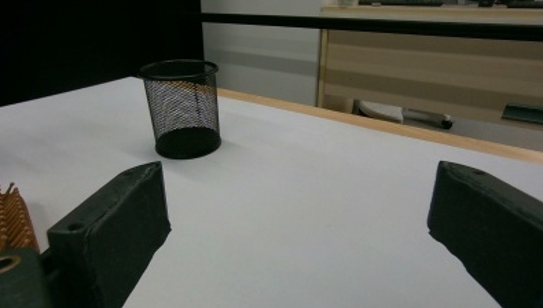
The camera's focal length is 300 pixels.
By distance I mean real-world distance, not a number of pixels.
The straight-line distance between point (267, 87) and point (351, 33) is 530 mm.
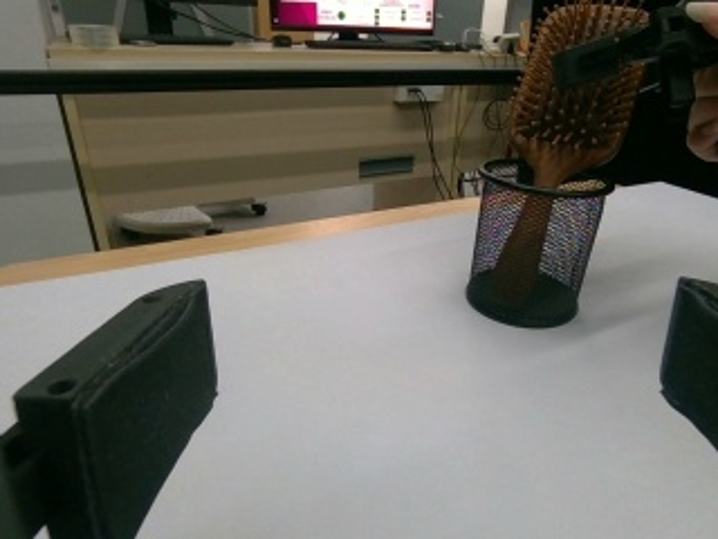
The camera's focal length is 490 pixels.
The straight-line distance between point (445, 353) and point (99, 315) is 231 mm.
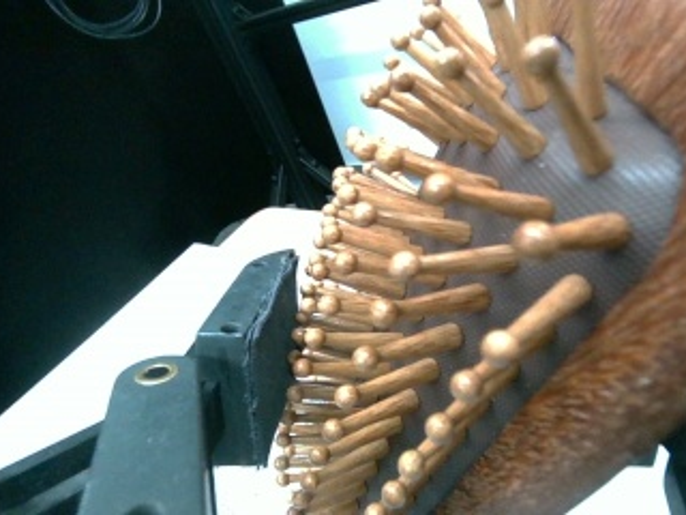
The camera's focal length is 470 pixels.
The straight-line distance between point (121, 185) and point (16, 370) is 505 mm.
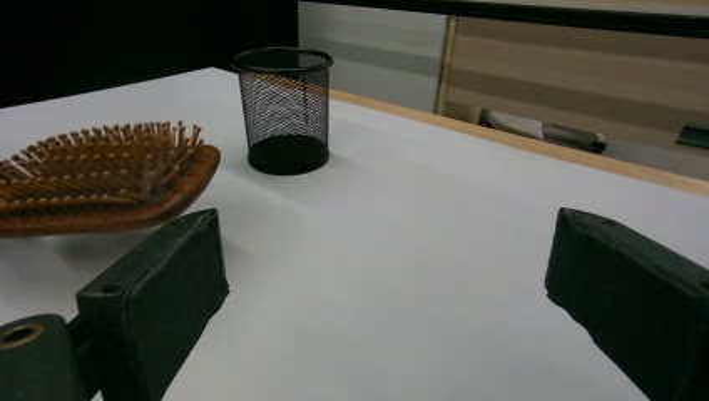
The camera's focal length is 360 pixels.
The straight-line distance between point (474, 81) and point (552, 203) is 1211 mm.
